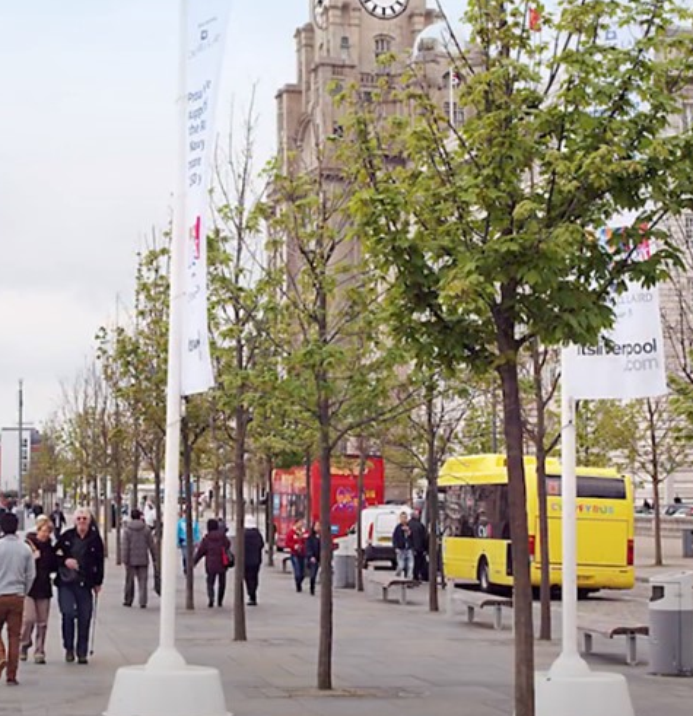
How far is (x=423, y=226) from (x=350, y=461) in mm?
33987

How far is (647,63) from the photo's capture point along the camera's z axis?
11.3 m

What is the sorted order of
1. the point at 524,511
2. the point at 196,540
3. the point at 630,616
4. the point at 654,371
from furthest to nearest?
the point at 196,540 > the point at 630,616 > the point at 654,371 > the point at 524,511

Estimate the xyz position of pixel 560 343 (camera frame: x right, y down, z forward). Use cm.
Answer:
(156, -11, 1149)

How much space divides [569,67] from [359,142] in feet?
6.90

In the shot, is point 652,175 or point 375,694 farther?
point 375,694

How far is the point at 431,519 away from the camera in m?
31.1

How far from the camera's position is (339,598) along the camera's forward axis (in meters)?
33.0

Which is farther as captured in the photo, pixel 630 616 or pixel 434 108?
pixel 630 616

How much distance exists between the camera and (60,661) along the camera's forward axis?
62.7 ft

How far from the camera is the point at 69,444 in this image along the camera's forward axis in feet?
233

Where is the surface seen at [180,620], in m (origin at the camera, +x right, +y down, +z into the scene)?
(-2.73, 4.31, 25.87)

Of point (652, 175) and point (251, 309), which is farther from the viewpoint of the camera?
point (251, 309)

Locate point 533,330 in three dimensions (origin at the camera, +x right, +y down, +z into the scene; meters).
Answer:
(1.31, -0.19, 11.07)

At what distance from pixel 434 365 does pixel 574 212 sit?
1639mm

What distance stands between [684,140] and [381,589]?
26.0 m

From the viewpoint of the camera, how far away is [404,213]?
450 inches

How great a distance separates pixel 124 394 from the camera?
31658mm

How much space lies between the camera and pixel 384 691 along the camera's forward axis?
16.5 m

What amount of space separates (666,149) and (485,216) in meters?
1.39

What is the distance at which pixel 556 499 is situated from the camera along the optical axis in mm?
32505

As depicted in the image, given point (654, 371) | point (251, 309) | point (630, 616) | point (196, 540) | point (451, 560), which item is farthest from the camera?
point (196, 540)

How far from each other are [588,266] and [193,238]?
497 cm
